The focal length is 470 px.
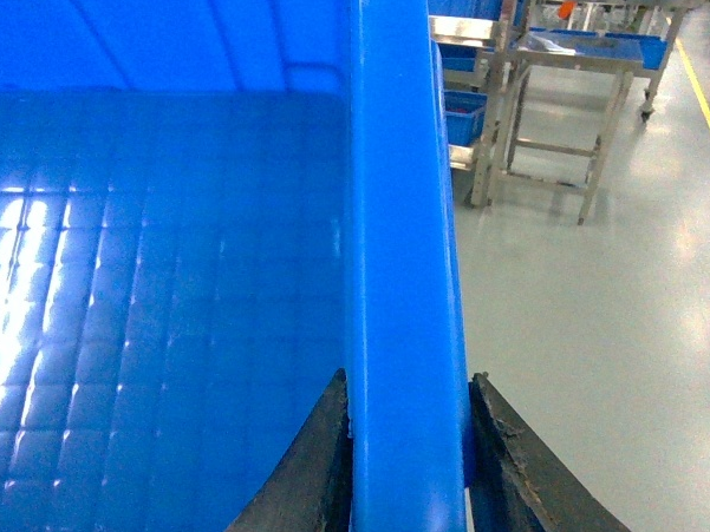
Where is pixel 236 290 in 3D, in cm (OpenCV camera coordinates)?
(-5.9, 1.2, 23.9)

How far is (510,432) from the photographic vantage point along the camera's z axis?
0.074 metres

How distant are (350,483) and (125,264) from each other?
213 millimetres

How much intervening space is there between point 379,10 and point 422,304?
2.63 inches

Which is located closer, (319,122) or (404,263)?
(404,263)

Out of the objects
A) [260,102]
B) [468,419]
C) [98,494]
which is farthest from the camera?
[260,102]

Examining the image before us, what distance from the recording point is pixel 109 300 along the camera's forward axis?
24.1cm

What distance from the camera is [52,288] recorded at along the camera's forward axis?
24.5 cm

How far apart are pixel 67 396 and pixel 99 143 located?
0.144 meters

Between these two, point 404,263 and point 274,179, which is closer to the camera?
point 404,263

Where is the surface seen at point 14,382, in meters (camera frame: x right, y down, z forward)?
(-0.164, 0.056, 0.228)

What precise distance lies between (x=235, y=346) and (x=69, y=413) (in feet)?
0.270

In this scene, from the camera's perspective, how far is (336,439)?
0.072 metres

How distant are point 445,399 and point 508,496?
0.65 inches

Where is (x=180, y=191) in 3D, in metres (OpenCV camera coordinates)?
(-0.095, -0.041, 0.259)

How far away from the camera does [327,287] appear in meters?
0.237

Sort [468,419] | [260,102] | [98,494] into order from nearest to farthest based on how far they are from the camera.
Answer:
[468,419]
[98,494]
[260,102]

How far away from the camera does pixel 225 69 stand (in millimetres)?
269

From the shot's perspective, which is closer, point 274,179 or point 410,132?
point 410,132

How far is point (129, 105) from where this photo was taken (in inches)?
11.22

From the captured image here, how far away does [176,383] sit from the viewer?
0.224 metres

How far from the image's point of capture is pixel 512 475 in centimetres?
6.8

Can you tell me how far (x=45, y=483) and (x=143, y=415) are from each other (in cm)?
4.9
